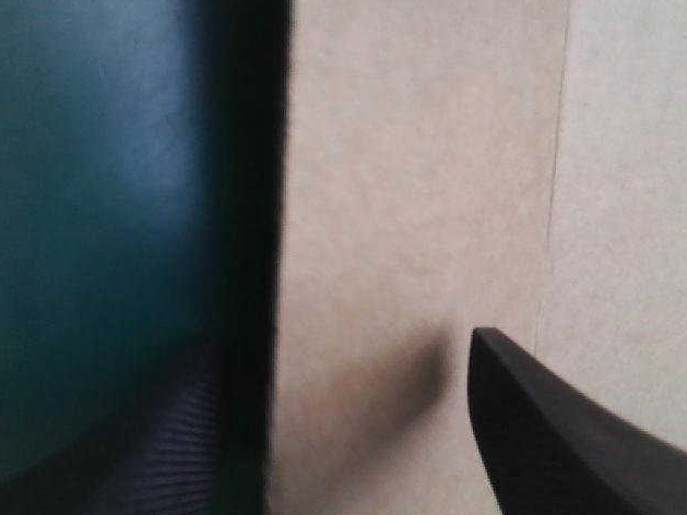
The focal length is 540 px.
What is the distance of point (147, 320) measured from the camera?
0.123 meters

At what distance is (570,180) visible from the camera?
0.167 meters

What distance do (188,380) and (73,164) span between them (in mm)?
51

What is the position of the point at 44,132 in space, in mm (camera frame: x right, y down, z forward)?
(-60, -25, 107)

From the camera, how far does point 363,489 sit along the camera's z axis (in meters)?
0.127

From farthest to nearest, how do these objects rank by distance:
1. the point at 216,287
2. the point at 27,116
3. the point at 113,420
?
the point at 216,287 > the point at 27,116 > the point at 113,420

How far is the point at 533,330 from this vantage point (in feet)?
0.537

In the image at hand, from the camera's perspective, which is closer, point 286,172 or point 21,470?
point 286,172

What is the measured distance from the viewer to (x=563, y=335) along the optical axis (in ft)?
0.601

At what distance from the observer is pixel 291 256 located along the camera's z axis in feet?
0.342

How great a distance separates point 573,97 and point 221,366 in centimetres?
12.5

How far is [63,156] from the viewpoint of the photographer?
4.33 inches

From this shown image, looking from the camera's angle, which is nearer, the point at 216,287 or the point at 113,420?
the point at 113,420

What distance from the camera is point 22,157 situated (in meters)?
0.107

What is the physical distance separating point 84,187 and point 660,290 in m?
0.190

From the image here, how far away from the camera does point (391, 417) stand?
128 mm

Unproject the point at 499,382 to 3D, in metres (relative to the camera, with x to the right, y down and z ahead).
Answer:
(0.028, 0.023, 0.101)

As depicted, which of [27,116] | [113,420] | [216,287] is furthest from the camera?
[216,287]

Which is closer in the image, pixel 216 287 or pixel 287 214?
pixel 287 214

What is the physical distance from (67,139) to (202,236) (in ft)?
0.112

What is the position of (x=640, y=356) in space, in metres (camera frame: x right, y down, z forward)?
(0.108, 0.036, 0.202)

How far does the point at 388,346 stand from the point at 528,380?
3.6 centimetres

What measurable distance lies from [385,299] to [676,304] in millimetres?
141
